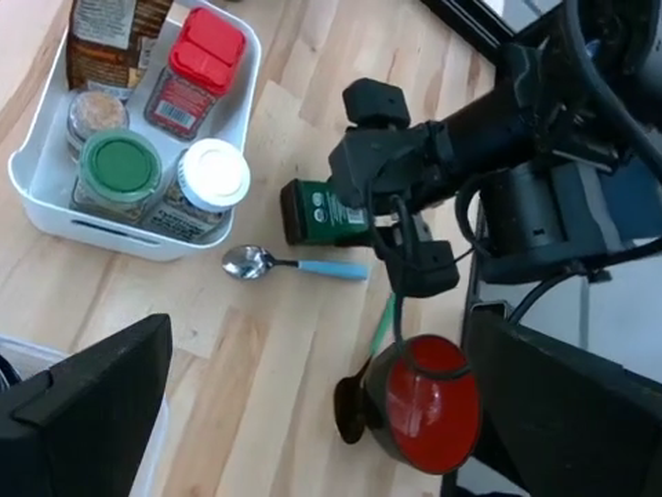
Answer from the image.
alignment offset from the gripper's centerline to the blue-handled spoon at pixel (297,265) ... 0.2 in right, then 3.8 in down
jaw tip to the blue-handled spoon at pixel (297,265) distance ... 12.0 in
